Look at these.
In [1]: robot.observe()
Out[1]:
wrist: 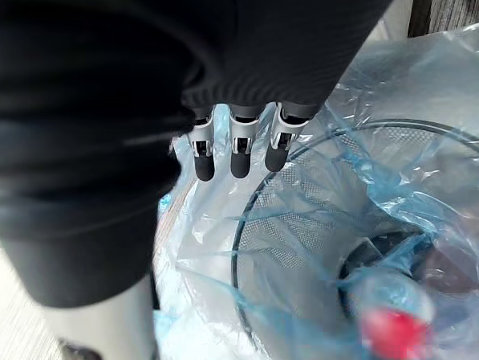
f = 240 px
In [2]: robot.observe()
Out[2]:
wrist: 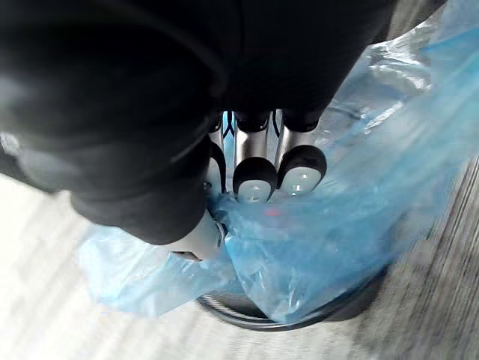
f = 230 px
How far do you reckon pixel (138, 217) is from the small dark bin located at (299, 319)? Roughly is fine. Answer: Straight line: 135 mm.
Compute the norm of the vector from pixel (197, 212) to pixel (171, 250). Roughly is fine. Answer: Around 28 mm.
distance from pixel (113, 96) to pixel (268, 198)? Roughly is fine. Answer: My estimate is 84 mm.
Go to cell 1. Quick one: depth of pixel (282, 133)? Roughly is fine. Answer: Around 158 mm.
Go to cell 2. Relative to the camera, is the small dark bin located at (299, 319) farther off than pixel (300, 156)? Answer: yes
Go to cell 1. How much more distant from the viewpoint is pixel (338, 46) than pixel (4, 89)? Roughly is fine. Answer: by 43 mm
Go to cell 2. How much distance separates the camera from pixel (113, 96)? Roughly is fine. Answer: Estimated at 46 mm.
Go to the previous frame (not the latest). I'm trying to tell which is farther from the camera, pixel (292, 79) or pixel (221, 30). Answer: Pixel (292, 79) is farther.
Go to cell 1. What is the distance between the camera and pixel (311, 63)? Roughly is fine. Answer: It's 81 mm away.
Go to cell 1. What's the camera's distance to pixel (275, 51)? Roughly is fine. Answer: I'd estimate 73 mm.
